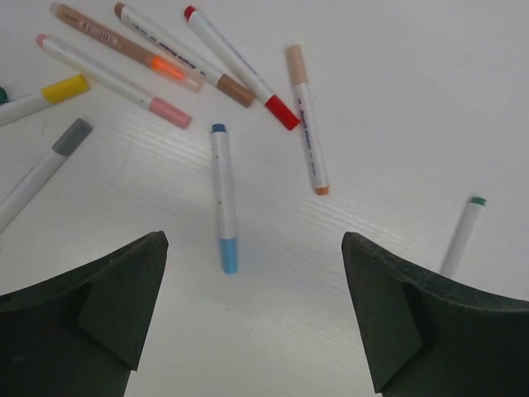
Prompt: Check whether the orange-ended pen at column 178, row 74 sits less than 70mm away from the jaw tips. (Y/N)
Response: N

